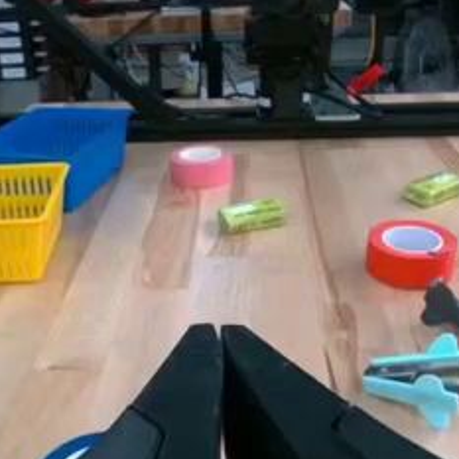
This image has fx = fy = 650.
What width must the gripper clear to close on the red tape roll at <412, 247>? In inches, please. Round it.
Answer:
Maybe 2 in.
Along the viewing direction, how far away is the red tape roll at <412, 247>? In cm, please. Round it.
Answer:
Roughly 46 cm.
